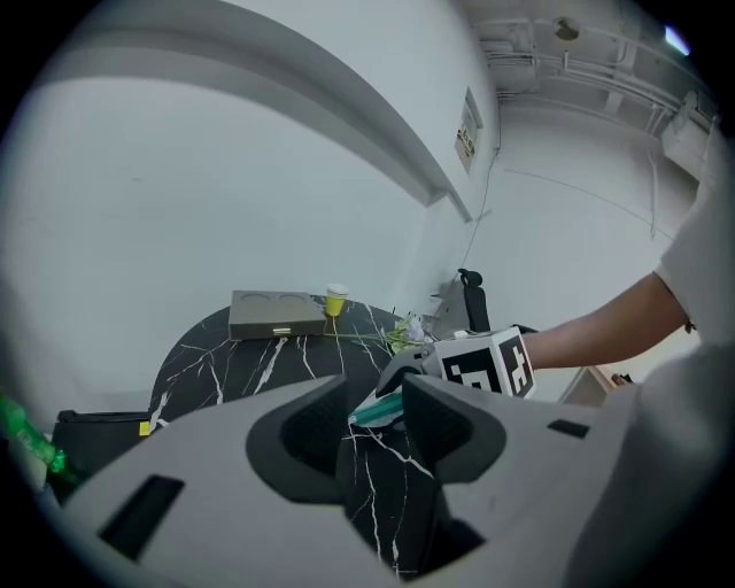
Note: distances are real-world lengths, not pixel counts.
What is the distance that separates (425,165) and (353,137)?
452 mm

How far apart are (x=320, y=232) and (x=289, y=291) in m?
0.26

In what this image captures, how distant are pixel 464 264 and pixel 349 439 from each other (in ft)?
5.86

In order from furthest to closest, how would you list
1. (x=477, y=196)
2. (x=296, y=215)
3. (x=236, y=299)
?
1. (x=477, y=196)
2. (x=296, y=215)
3. (x=236, y=299)

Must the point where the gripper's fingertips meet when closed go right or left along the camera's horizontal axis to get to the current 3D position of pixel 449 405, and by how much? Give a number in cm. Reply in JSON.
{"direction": "right", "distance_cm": 2.2}

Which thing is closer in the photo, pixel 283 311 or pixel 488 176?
pixel 283 311

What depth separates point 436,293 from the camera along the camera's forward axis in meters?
1.63

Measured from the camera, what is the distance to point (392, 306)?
1.29 m

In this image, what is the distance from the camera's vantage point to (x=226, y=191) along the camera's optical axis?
35.7 cm

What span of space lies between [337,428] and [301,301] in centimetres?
48.0

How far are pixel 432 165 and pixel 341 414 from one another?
3.510ft

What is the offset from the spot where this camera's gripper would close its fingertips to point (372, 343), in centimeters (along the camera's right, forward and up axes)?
(-0.1, 39.3, -10.2)

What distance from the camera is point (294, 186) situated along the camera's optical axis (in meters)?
0.49

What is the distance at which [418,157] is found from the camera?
74.0 centimetres

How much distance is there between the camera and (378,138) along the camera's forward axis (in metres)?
0.62

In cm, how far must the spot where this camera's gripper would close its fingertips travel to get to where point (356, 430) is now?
22.2

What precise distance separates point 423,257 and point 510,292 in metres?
0.98

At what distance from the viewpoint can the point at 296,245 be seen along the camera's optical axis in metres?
0.59

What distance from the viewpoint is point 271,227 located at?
49.8cm

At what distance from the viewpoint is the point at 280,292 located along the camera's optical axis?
533 mm

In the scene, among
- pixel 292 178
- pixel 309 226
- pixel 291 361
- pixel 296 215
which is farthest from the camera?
pixel 309 226

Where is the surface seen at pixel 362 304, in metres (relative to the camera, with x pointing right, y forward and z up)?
(-0.036, 0.772, -0.058)

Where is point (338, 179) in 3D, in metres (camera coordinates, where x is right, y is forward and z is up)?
(-0.123, 0.593, 0.432)

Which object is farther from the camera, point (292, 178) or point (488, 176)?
point (488, 176)

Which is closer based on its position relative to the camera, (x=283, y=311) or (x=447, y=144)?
(x=283, y=311)

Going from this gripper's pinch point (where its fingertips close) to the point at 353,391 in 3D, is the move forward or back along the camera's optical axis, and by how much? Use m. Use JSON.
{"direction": "forward", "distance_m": 0.212}

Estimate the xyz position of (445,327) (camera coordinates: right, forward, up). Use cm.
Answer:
(79.7, 174.9, -38.5)
